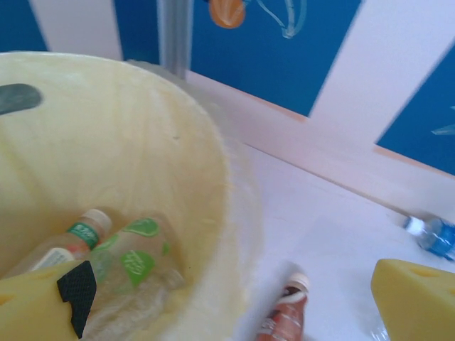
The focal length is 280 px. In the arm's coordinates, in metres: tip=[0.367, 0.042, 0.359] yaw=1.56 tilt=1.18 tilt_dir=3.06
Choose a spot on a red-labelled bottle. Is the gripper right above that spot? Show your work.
Red-labelled bottle: pixel (283, 325)
Where the gripper would land: (212, 317)
Error right in the image ≈ 0.116 m
Error up in the image ≈ 0.051 m, after correcting for the viewing angle (in raw pixels, the point is below the landing spot)
Image right, in the arm's axes = (cos(yaw), sin(yaw)) = (cos(1.56), sin(1.56)) = (0.011, 1.000)
Image up, in the arm's axes = (-sin(yaw), cos(yaw)) = (-1.000, 0.011)
Move = error right × image right + error up × image up = 0.116 × (0.011, 1.000) + 0.051 × (-1.000, 0.011) = (-0.050, 0.117) m
Goal = tip + move = (0.367, 0.042) + (-0.050, 0.117) = (0.317, 0.159) m
Distance to move = √((-0.050)² + 0.117²) = 0.127 m
Lined up (within 0.02 m)? 0.127 ≥ 0.02, so no
